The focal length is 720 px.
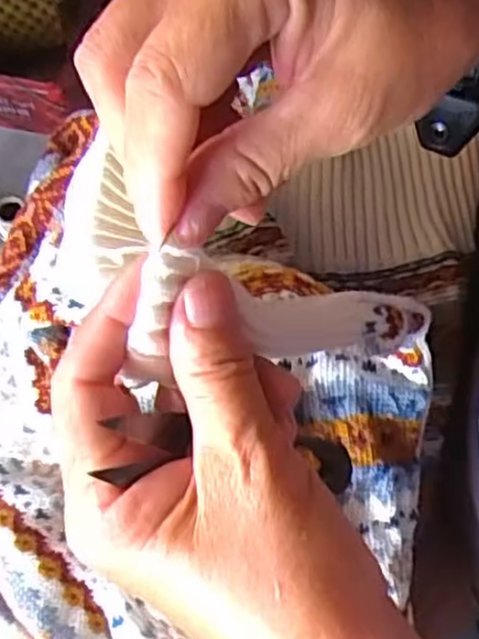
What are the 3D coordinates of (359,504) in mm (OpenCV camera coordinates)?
(50, 77, 299)

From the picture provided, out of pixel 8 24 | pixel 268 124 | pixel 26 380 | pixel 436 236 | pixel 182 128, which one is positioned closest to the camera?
pixel 182 128

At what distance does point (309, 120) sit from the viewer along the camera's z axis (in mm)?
194

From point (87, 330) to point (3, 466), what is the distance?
0.456 feet

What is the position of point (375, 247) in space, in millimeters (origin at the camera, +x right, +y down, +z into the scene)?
(68, -36, 359)

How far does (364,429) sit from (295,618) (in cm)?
13.2

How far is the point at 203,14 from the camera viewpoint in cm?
16.6

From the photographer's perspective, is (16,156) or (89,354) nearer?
(89,354)

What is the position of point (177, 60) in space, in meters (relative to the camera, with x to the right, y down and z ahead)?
(-0.014, -0.060, 0.168)

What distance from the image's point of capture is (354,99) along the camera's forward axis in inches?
7.53

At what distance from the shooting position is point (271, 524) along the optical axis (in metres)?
0.180

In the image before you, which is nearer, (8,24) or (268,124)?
(268,124)

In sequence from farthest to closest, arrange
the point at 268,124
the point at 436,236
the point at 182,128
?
the point at 436,236
the point at 268,124
the point at 182,128

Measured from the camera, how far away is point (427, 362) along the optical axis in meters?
0.305

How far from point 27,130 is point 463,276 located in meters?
0.590

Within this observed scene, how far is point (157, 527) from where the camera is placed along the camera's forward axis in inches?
7.37

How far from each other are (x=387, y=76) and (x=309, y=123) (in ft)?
0.077

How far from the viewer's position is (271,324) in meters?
0.221

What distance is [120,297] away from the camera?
0.649ft

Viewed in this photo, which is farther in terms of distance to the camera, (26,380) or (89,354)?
(26,380)

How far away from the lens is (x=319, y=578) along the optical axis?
0.580 ft

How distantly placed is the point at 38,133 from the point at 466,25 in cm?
66.9
